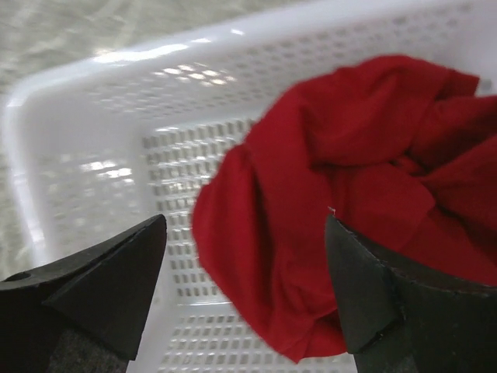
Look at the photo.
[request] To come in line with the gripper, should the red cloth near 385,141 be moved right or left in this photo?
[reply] left
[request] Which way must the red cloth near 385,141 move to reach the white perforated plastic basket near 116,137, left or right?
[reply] left
